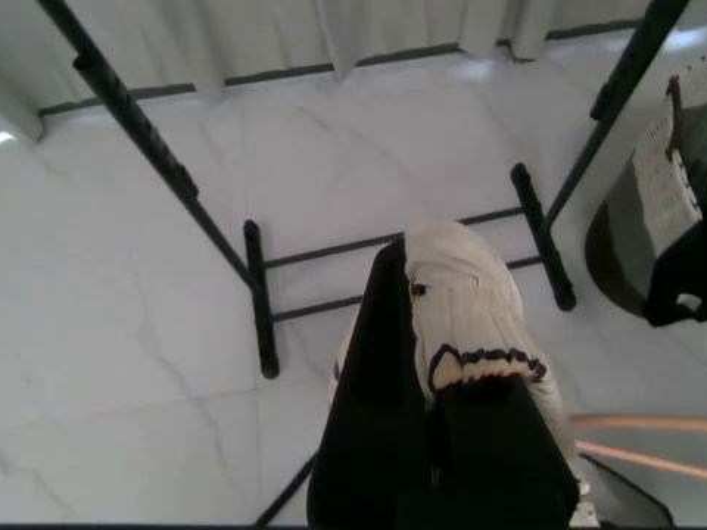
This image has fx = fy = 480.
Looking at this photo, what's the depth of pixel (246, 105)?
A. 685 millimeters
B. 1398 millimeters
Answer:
B. 1398 millimeters
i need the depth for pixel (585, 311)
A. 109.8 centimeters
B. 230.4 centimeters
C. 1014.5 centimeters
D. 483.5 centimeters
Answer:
A. 109.8 centimeters
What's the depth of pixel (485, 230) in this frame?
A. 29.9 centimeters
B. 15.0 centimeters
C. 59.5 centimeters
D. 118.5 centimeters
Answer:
D. 118.5 centimeters
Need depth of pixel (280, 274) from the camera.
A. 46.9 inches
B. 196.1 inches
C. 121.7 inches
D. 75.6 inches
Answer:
A. 46.9 inches
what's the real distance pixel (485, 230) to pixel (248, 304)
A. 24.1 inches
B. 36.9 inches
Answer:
A. 24.1 inches
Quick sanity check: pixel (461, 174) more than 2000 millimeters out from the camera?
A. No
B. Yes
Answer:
A. No
